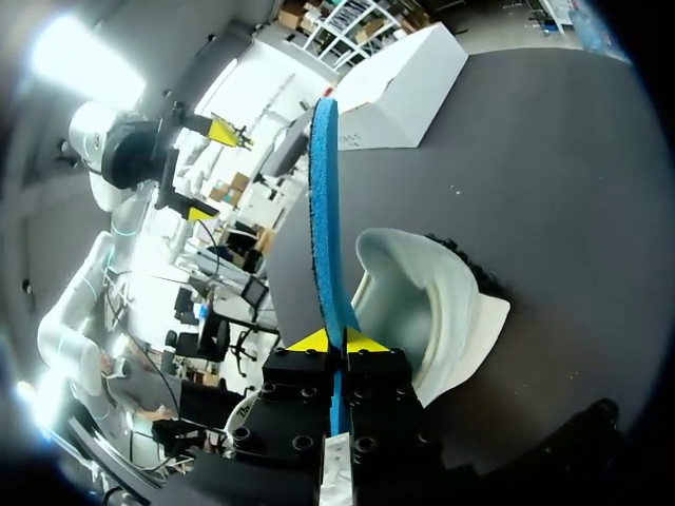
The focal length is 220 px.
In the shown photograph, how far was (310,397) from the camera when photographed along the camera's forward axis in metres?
0.065

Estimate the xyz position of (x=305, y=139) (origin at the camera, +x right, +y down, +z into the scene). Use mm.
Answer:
(-225, -723, 1348)

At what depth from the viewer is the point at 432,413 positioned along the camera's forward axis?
139 millimetres

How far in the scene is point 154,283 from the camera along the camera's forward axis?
141.12 inches

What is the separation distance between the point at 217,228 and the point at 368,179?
419.0 cm

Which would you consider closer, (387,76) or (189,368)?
(387,76)

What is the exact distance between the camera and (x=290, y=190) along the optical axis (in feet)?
11.319

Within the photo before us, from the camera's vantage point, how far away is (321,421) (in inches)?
2.17

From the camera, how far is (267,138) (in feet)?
11.627

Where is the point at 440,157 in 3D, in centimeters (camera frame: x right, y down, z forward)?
(13.4, -12.1, 25.8)

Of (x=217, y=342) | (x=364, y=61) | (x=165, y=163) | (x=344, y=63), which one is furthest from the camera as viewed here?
(x=344, y=63)

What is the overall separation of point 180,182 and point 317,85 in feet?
13.304

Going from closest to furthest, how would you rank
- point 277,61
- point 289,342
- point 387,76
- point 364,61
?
point 387,76 → point 289,342 → point 364,61 → point 277,61

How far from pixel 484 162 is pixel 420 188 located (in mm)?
93

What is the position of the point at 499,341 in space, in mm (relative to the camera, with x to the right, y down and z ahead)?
(123, 71, 128)

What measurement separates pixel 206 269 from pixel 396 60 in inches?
82.62

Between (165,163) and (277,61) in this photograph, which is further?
(277,61)

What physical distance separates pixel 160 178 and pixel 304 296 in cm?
30.5

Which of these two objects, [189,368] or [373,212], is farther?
[189,368]

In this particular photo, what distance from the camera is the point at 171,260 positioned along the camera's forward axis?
4.707 feet

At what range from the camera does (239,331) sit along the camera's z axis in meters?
2.888

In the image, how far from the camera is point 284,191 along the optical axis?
3.477 m

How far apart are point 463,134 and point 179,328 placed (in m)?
5.461
